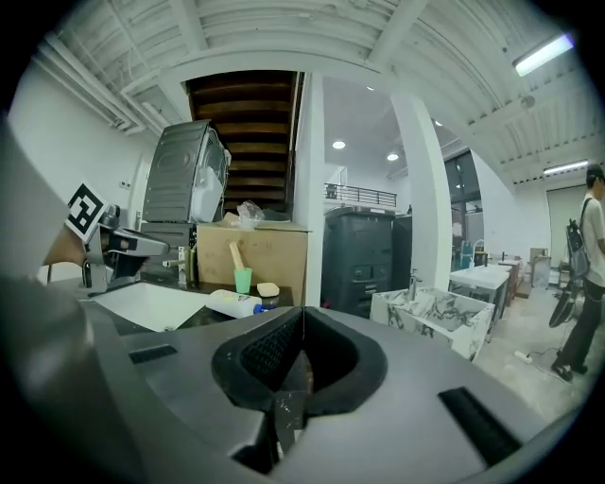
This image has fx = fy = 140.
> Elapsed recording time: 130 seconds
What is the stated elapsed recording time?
The stated elapsed recording time is 130 seconds.
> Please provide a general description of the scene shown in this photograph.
The photograph shows a bright indoor space with white walls and a white ceiling, viewed through a wide-angle lens above a dark gripper. A table holding a green cup and other items stands on the left, near a cardboard box and the underside of a staircase. Sinks or counters and a person wearing a backpack are visible on the right.
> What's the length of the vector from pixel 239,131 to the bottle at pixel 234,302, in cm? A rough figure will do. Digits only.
203
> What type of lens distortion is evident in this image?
Fisheye distortion with dark corners
